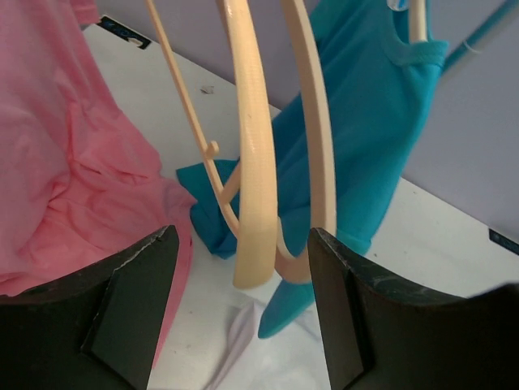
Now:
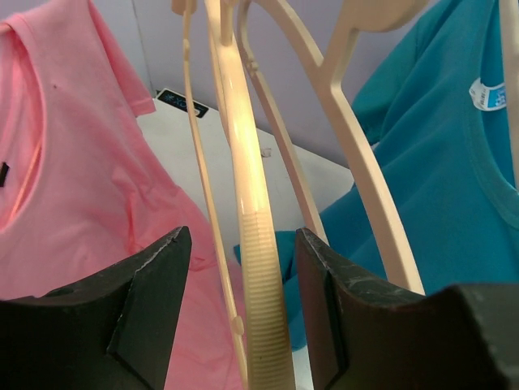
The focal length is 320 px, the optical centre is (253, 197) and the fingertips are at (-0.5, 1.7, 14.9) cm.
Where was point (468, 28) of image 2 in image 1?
out of view
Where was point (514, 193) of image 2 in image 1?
[406, 45]
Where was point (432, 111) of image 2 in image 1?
[358, 24]
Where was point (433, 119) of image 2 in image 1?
[359, 30]
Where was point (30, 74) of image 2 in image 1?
out of view
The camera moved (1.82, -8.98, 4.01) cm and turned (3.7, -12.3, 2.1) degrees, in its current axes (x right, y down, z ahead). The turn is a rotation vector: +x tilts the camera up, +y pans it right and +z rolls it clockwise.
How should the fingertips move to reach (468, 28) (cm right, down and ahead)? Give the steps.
In image 1: out of view, so can't triangulate
Depth by eye ≈ 25.0 cm
Right of the camera ≈ 17.1 cm
Down from the camera ≈ -13.4 cm
From the fingertips = (right, down, depth) − fingertips = (17.1, -13.4, 25.0) − (-0.5, 1.7, 14.9) = (17.6, -15.1, 10.1) cm
Between the fingers? no
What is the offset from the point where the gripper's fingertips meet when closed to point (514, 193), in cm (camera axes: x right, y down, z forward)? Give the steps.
In image 1: (406, 45)
Lens distortion: small
With the camera's turn undone = (406, 45) rotated by (-3.7, 12.3, -2.1) degrees = (489, 44)
Disparity in y = 44 − 193 = -149 px
Pixels from centre = 44 − 197 = -153 px
Depth = (focal length × move down − pixels from centre × move ahead) / disparity = (320 × (-8.98) − (-153) × 4.01) / (-149) = (-2873.6 − (-613.53)) / (-149) = -2260.07 / (-149) = 15.2 cm
Right of the camera ≈ 12.6 cm
Down from the camera ≈ -0.2 cm
From the fingertips = (right, down, depth) − fingertips = (12.6, -0.2, 15.2) − (-0.5, 1.7, 14.9) = (13.1, -1.9, 0.3) cm
Between the fingers? no
